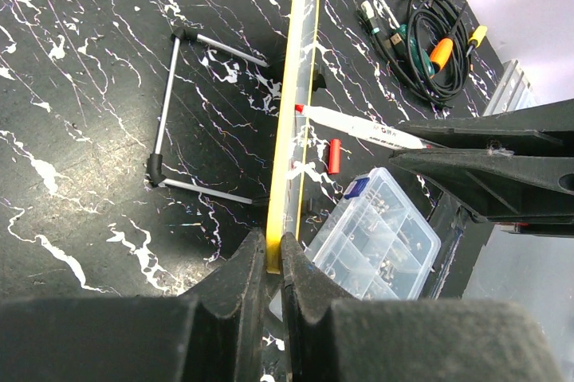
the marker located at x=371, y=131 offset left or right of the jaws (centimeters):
right 5
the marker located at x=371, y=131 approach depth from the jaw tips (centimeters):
5
